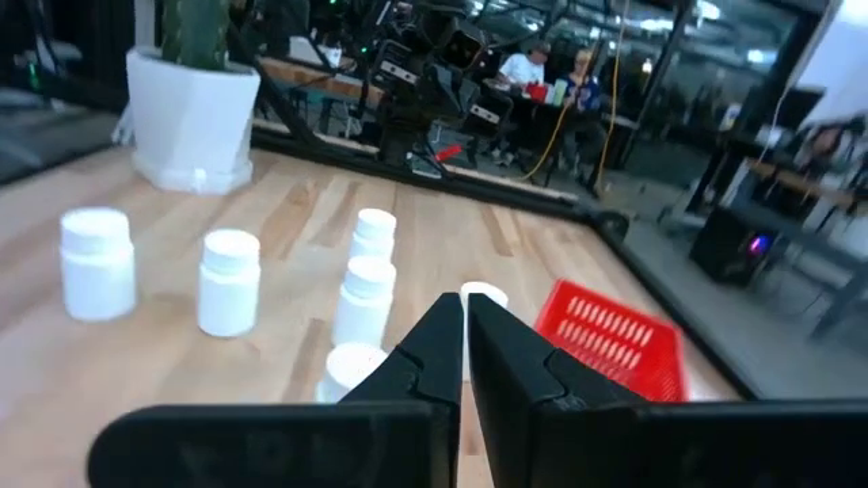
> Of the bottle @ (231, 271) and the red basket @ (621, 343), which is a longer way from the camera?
red basket
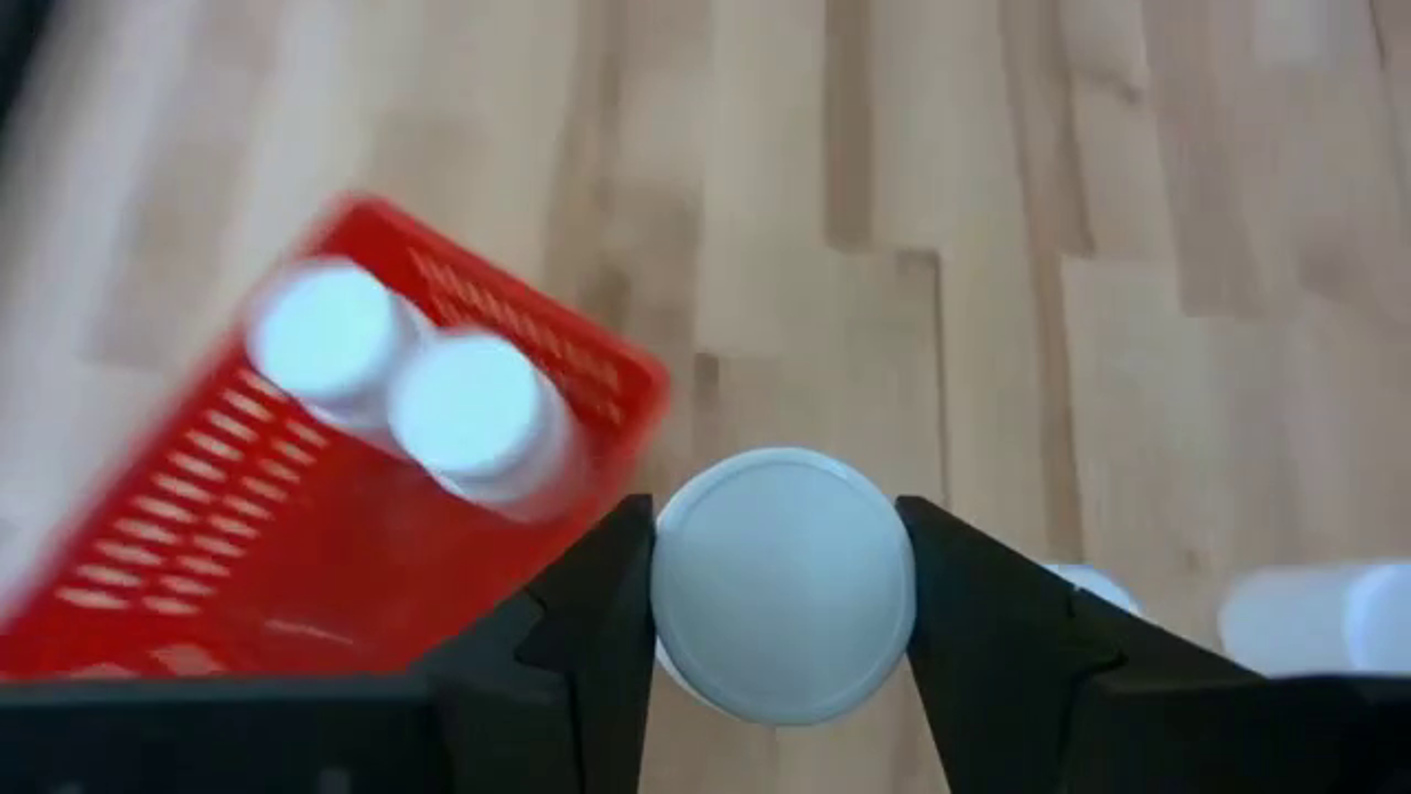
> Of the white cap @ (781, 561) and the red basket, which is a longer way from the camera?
red basket
